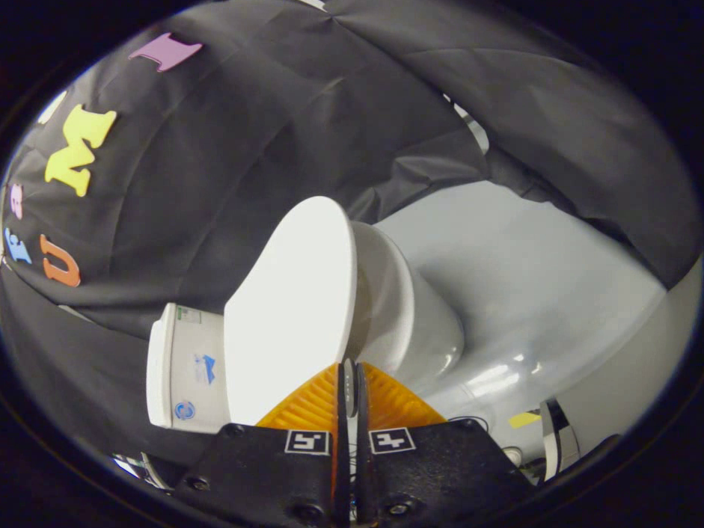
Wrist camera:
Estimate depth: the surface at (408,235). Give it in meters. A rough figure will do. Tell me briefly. Roughly 0.82 meters.
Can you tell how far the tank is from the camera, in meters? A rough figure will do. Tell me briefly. Around 0.39 meters.
